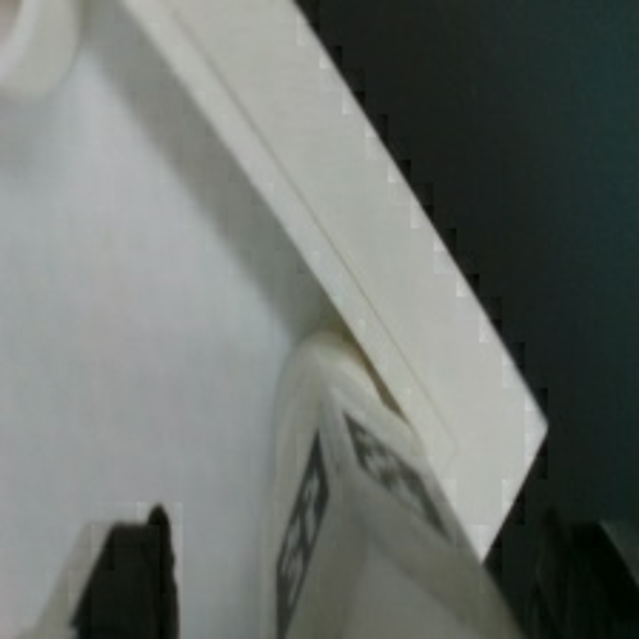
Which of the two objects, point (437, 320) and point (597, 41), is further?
point (597, 41)

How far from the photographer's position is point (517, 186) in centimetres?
15.5

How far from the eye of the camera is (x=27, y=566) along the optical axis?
0.147m

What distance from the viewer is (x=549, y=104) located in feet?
0.504

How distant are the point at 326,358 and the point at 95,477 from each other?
80 millimetres

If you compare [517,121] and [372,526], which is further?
[517,121]

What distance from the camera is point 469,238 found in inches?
6.10

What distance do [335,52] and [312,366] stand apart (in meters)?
0.057

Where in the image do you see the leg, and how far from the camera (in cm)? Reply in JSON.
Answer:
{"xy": [360, 509], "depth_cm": 7.0}

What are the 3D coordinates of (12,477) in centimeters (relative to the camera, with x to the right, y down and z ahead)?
(-9.9, 2.9, 14.3)

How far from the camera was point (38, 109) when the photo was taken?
0.134 m

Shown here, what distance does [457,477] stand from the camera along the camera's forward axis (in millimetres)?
133

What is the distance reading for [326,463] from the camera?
0.084m

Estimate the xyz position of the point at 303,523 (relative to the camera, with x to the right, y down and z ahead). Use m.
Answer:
(-0.004, 0.023, 0.086)

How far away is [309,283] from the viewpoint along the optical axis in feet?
0.485

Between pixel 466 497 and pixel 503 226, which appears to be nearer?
pixel 466 497

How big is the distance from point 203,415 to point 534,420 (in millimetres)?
103
